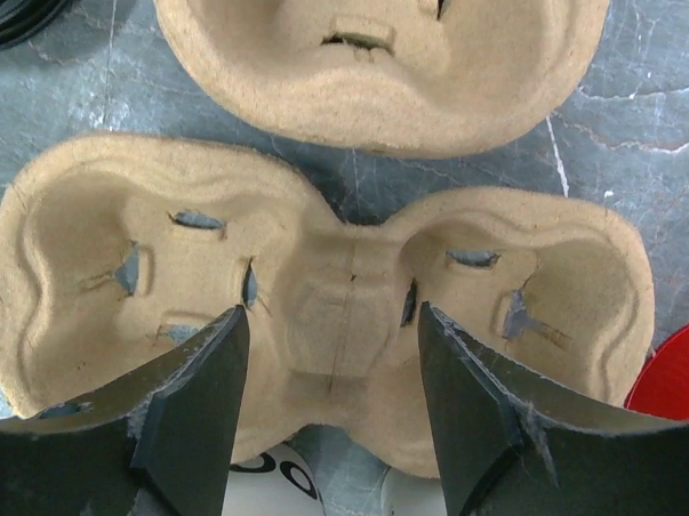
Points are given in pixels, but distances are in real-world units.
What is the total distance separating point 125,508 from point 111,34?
0.534 ft

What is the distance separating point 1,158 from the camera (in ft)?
0.575

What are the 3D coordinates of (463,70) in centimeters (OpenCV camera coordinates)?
(3.5, -5.6, 14.6)

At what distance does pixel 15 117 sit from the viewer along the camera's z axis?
0.173 m

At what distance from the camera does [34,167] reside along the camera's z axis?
137mm

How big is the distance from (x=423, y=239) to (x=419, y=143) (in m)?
0.067

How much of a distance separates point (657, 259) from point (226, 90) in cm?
20.0

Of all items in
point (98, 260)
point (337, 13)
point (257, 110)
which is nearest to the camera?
point (257, 110)

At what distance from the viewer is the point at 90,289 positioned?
167mm

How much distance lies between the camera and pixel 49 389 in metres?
0.154

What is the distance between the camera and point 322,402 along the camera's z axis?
16.1 centimetres

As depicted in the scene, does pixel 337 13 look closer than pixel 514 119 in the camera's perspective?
No

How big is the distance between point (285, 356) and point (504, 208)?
3.39 inches

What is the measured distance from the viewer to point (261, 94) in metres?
0.112

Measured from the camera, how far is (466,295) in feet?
0.685

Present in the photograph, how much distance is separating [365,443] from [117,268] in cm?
11.0

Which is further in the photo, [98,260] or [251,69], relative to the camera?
[98,260]

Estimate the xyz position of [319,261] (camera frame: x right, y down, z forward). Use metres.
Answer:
(-0.008, 0.001, 0.160)

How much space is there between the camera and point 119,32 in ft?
0.560

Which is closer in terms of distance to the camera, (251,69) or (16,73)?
(251,69)

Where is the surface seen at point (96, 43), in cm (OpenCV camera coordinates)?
(-8.7, -7.5, 17.1)

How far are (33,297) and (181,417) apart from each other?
87mm

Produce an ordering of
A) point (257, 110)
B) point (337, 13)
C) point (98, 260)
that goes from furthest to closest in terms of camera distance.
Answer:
point (98, 260) → point (337, 13) → point (257, 110)
